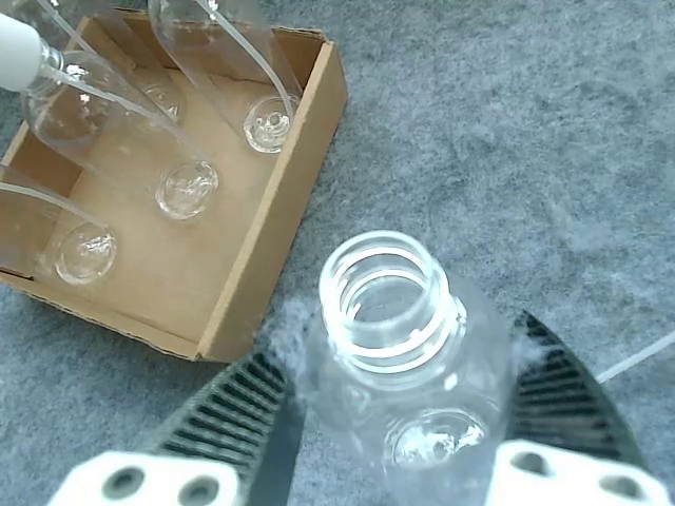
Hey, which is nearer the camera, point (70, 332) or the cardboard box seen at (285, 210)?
cardboard box seen at (285, 210)
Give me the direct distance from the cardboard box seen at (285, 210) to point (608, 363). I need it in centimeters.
15
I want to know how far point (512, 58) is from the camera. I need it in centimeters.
24
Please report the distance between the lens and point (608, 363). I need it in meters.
0.19
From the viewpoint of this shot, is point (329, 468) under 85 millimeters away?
Nope
